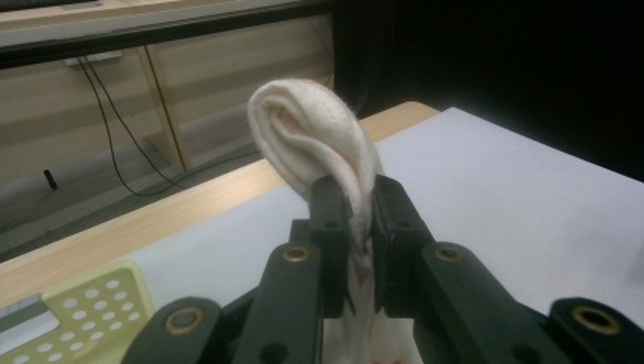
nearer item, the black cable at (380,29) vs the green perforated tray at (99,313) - the green perforated tray
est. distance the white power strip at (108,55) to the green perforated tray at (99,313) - 117 cm
